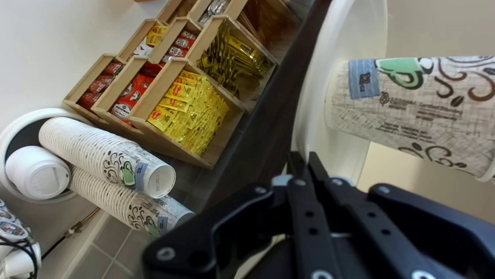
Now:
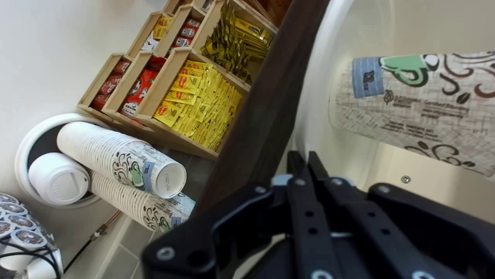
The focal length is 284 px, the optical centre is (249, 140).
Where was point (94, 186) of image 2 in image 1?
[74, 182]
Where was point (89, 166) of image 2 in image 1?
[73, 162]
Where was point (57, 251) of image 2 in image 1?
[36, 244]
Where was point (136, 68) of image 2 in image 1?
[129, 71]
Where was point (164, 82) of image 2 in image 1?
[159, 88]
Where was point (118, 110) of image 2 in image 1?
[109, 110]
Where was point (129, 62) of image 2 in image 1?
[121, 64]
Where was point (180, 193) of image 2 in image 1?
[167, 195]
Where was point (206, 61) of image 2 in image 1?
[201, 72]
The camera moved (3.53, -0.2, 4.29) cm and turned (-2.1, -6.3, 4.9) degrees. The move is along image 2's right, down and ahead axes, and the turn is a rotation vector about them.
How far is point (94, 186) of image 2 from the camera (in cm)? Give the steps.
In image 1: (74, 182)
Lens distortion: small
With the camera's turn undone = (74, 182) rotated by (2.1, 6.3, -4.9) degrees = (119, 182)
Parallax in x = 119 - 94 = 25 px
Pixels from centre = 119 - 249 = -130 px
Depth = (focal length · move right - pixels from centre · move ahead) / parallax = (284 · 3.53 - (-130) · 4.29) / 25 = (1002.52 - (-557.7)) / 25 = 1560.22 / 25 = 62.4 cm
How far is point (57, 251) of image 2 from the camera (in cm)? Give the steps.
In image 1: (36, 244)
Lens distortion: small
With the camera's turn undone = (36, 244) rotated by (2.1, 6.3, -4.9) degrees = (92, 241)
Parallax in x = 92 - 57 = 35 px
Pixels from centre = 92 - 249 = -157 px
Depth = (focal length · move right - pixels from centre · move ahead) / parallax = (284 · 3.53 - (-157) · 4.29) / 35 = (1002.52 - (-673.53)) / 35 = 1676.05 / 35 = 47.9 cm
